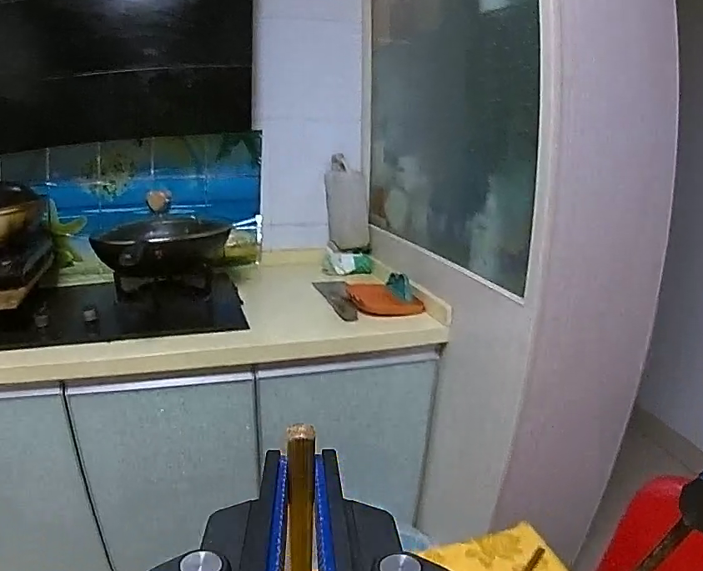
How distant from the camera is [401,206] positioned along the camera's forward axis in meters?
1.27

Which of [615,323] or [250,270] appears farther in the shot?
[250,270]

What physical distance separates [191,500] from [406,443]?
1.586ft

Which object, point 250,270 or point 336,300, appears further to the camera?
point 250,270

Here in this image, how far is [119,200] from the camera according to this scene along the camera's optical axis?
4.166ft

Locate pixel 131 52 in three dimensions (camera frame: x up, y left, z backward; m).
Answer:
(0.577, 0.510, -1.066)

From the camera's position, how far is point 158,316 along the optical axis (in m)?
1.01

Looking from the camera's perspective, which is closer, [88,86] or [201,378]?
[201,378]

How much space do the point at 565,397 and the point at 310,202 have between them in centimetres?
90.0

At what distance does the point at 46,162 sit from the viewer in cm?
117.2

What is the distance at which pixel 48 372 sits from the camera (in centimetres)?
79.1

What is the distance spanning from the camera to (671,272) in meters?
1.94

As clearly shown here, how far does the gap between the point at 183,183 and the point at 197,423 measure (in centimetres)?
69.3

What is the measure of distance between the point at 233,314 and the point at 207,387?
18.8cm

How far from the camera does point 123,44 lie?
1054 millimetres

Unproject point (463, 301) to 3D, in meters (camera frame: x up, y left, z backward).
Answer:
(-0.028, -0.216, -0.974)

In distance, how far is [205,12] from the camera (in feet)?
3.60

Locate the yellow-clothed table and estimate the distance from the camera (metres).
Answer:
(479, 544), 0.577 metres
